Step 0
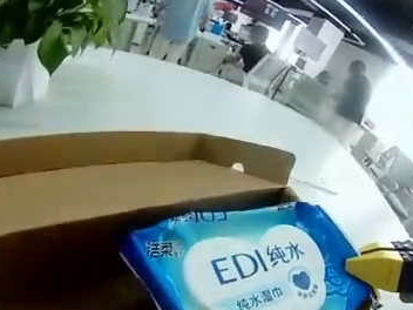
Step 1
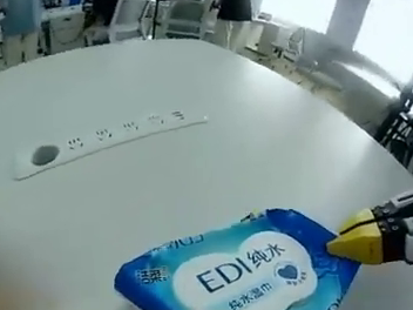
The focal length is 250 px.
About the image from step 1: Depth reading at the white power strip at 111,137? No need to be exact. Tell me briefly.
The camera is 33 centimetres from the white power strip at 111,137.
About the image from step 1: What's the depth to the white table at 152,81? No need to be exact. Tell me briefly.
The depth is 51 centimetres.
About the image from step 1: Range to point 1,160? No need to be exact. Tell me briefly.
I'd estimate 26 centimetres.
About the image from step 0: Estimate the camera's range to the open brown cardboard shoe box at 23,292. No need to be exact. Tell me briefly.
About 13 centimetres from the camera.
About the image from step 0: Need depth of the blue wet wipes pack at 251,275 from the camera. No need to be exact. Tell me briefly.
Looks like 13 centimetres.
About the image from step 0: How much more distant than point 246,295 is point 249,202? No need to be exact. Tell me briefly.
by 9 centimetres
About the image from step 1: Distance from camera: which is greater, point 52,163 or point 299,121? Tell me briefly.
Point 299,121 is the more distant one.
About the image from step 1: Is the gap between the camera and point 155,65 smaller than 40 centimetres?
No
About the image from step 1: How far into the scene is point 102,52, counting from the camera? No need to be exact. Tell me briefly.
About 68 centimetres from the camera.
